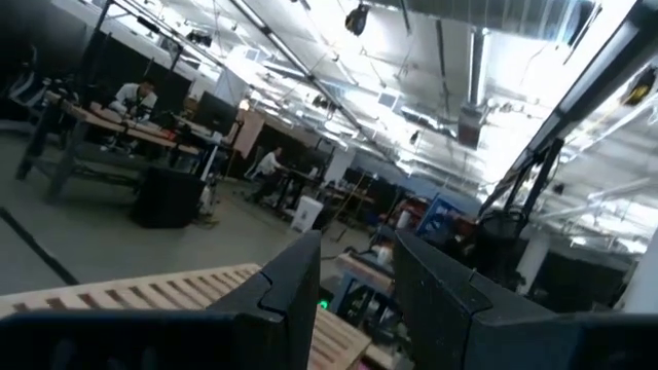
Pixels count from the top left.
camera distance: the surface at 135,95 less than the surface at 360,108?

Yes

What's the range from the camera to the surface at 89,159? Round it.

About 3.1 m

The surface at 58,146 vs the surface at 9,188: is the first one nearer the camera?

No

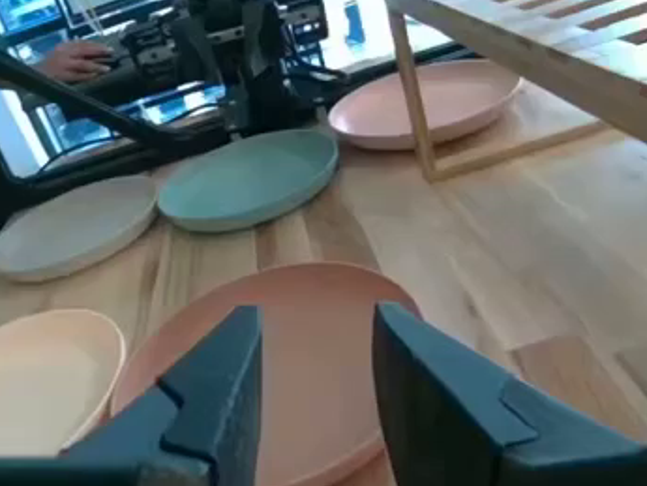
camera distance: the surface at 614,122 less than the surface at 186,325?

Yes

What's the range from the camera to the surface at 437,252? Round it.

About 0.4 m

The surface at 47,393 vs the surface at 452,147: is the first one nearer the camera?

Yes

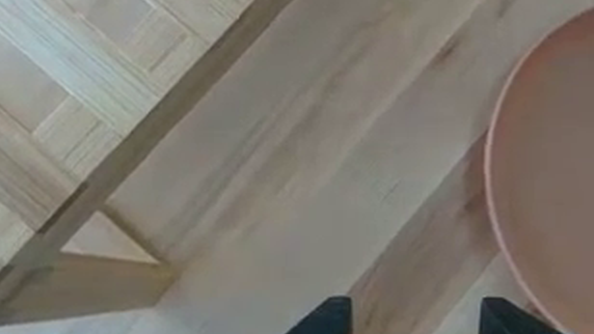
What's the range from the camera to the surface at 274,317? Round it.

About 0.3 m

